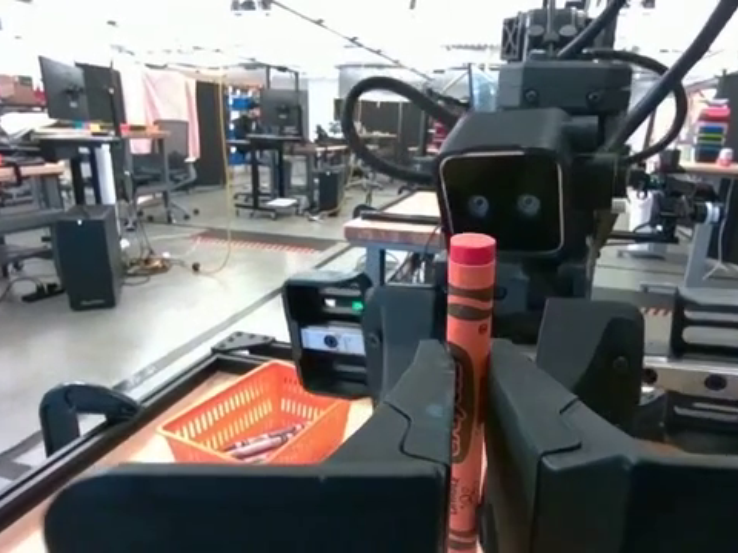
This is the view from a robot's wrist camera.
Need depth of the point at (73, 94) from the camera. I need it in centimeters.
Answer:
Looks like 403.9 cm.
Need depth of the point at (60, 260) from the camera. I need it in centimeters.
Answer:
Looks like 328.4 cm.
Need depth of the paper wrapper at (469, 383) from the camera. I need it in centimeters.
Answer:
Looks like 9.1 cm.
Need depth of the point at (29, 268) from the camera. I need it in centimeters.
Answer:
Looks like 383.1 cm.
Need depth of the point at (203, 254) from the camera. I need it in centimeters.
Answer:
Looks like 456.6 cm.
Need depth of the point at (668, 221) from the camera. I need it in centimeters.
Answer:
Looks like 148.6 cm.
